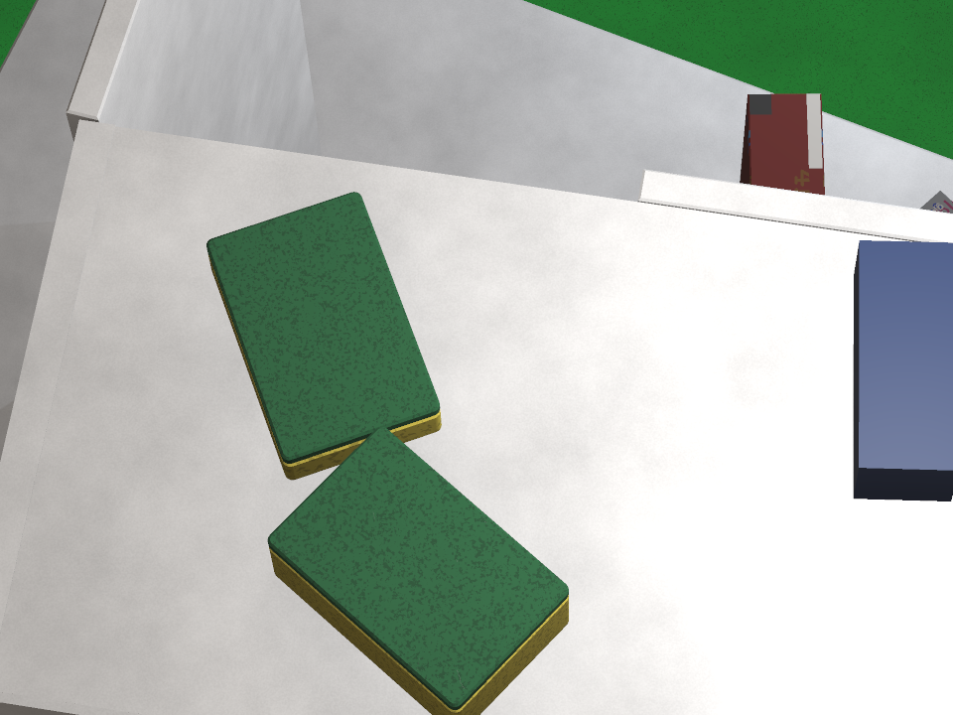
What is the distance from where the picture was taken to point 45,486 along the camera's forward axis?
4.978 feet

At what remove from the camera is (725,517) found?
1.50 m

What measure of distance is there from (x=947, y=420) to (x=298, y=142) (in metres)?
0.61

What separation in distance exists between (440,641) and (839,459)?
0.18 meters

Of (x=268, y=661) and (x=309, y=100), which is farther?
(x=309, y=100)

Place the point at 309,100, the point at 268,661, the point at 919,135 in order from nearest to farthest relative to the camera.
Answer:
the point at 268,661 → the point at 309,100 → the point at 919,135

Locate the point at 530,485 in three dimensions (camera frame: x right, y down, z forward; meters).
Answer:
(0.021, 0.049, 1.513)

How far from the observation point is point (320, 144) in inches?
81.95

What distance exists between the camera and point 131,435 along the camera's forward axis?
1.52m

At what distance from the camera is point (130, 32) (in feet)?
5.23

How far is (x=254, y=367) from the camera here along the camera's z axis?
4.945 ft

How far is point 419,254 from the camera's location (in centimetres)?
155.1

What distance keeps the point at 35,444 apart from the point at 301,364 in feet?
0.36

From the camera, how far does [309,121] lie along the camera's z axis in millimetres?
2034

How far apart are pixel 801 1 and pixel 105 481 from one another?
5.670ft

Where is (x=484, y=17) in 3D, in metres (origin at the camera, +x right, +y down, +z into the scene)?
(0.005, -0.191, 2.202)

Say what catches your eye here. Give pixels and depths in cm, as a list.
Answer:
- block (903, 371): 149.0 cm

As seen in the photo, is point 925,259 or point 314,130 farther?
point 314,130
